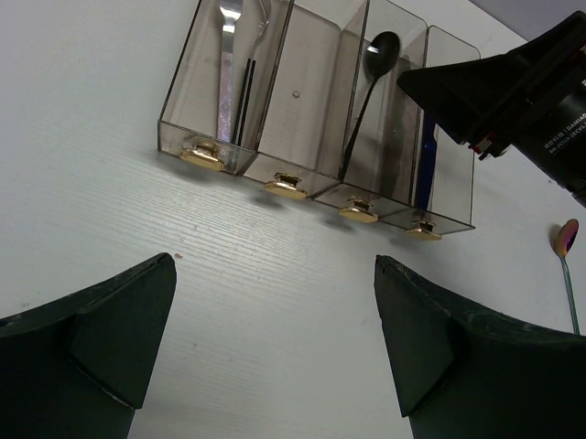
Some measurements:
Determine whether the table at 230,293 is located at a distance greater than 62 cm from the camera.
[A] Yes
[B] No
B
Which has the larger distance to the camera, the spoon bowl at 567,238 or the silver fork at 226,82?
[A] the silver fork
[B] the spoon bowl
B
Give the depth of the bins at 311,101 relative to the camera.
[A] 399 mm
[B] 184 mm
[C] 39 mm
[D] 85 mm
A
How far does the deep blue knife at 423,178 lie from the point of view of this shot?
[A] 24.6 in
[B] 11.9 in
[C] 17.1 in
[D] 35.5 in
C
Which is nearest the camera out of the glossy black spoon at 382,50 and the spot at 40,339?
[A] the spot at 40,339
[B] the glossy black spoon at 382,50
A
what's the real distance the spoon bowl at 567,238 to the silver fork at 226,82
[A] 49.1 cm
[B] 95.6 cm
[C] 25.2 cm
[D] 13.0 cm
A
